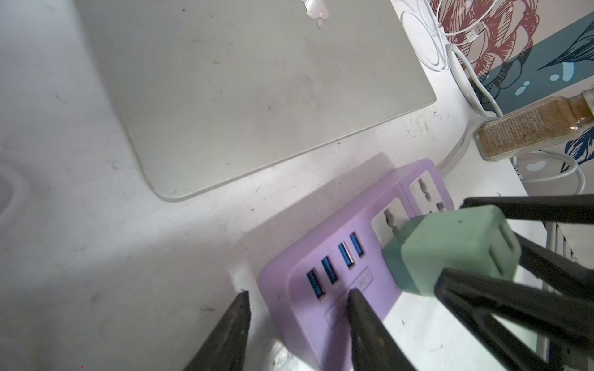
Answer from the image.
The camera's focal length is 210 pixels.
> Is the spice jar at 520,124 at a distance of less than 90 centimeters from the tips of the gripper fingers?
Yes.
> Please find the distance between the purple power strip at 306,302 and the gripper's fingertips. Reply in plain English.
The distance from the fingertips to the purple power strip at 306,302 is 10 millimeters.
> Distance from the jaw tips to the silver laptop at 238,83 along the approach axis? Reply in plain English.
The forward offset of the silver laptop at 238,83 from the gripper's fingertips along the tool axis is 67 millimeters.
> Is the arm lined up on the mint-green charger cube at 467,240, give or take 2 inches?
No.
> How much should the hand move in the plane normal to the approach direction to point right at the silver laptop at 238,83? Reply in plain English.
In the tool frame, pointing the fingers straight at the silver laptop at 238,83 calls for a shift of 33 millimeters left and 82 millimeters up.
